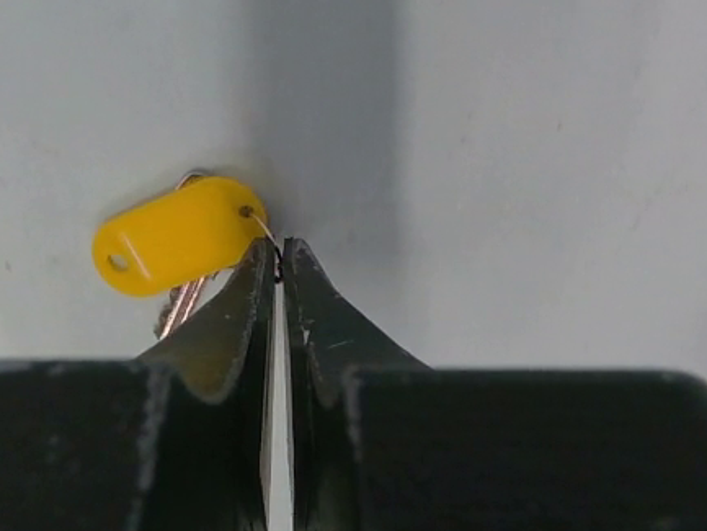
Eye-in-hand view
Would a gripper entering from the right border of the photo reach the yellow-tagged key near [191, 232] sooner than one entering from the left border?
no
In a per-half count of items, which half's total, right or left, does the yellow-tagged key near [191, 232] add to?
left
